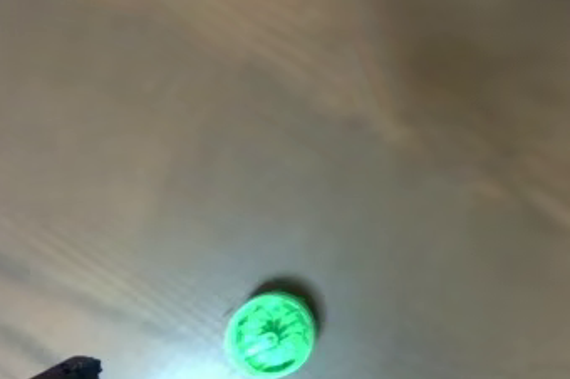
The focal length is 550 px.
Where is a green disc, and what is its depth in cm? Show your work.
Position in the image: (272, 326)
Opposite edges: (239, 368), (303, 304)
Size in the image = sqrt((303 - 239)^2 + (368 - 304)^2) = 91 px
Actual size ≈ 5.5 cm
Depth = focal length * actual size / size in the image = 550 * 5.5 / 91 = 33.2 cm
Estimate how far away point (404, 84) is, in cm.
36.6
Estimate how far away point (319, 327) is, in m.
0.357
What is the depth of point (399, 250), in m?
0.361
